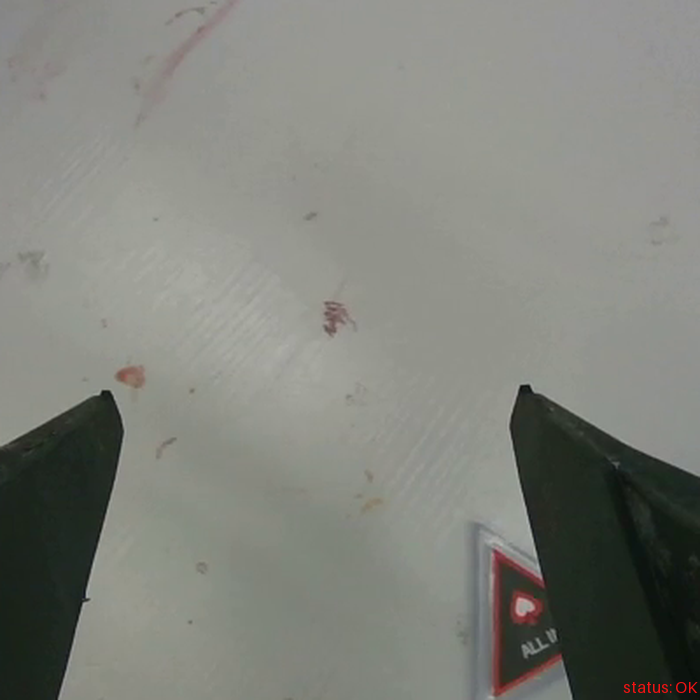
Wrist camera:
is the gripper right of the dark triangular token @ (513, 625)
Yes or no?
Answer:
No.
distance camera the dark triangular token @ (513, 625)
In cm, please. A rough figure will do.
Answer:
About 26 centimetres.
